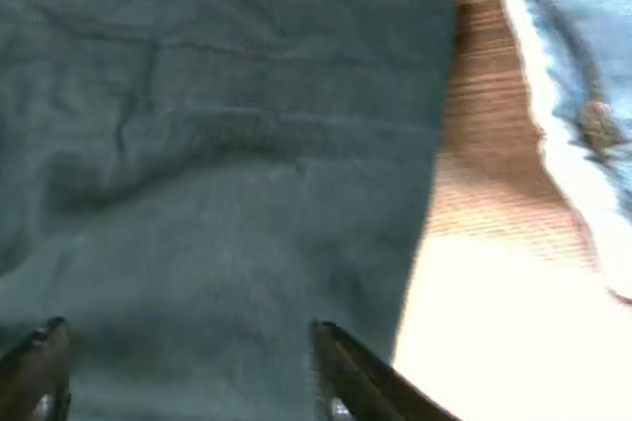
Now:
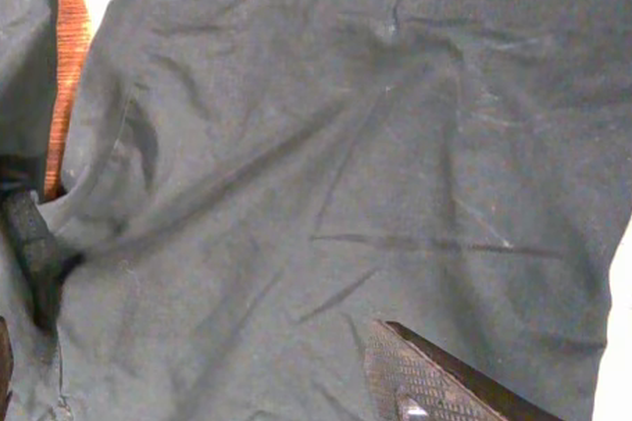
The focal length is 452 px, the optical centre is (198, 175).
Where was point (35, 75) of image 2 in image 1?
out of view
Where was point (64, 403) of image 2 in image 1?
out of view
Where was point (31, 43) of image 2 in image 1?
out of view
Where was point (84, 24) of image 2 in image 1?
out of view
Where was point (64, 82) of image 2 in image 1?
out of view
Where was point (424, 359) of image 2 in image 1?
on the gripper
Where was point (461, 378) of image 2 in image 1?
on the gripper
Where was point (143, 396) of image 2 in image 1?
out of view
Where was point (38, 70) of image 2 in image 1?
out of view
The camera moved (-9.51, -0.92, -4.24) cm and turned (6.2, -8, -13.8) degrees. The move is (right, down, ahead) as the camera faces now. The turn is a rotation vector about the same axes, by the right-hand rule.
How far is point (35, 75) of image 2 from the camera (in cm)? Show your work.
Same point in image 1: out of view, so can't triangulate
Estimated depth ≈ 27.9 cm
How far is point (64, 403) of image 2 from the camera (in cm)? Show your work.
Same point in image 1: out of view, so can't triangulate
Estimated depth ≈ 27.2 cm
